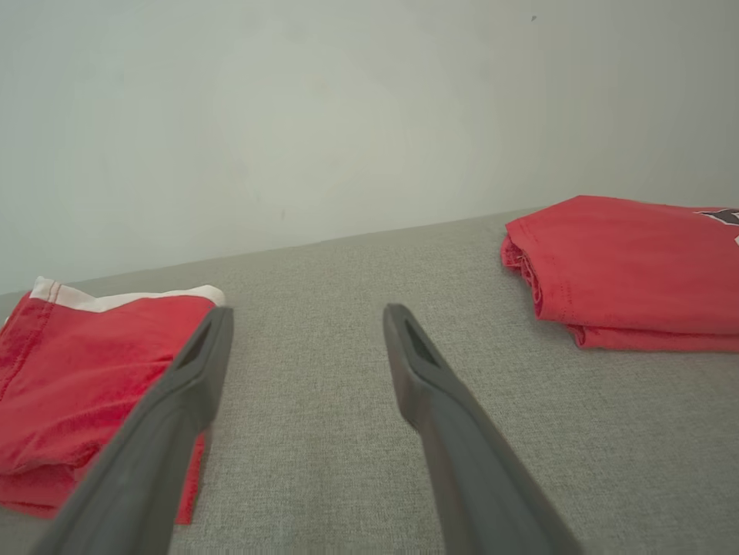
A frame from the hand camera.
Comparing how far pixel (733, 341) and pixel (680, 136) are from the camera, the farther is pixel (680, 136).
Pixel (155, 203) has a depth from the camera of 60.6 centimeters.
The estimated depth of pixel (416, 93) from the camera is 57.5 centimeters.
